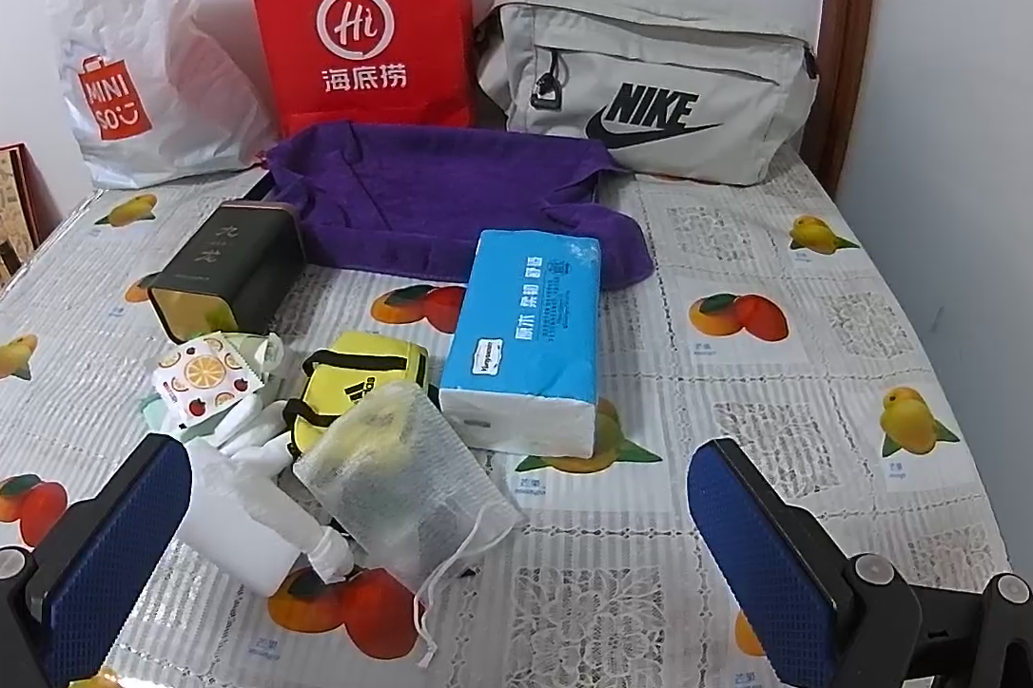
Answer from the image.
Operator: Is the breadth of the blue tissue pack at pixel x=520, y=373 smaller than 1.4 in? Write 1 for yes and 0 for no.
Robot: 0
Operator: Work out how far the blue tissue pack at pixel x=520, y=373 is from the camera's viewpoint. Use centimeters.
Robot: 31.7 cm.
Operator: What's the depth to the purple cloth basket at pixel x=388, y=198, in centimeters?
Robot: Somewhere near 58.3 cm.
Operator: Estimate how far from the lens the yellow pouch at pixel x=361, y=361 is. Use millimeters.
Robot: The yellow pouch at pixel x=361, y=361 sits about 366 mm away.
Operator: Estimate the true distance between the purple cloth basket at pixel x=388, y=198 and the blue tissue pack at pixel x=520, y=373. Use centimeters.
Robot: Looks like 31.1 cm.
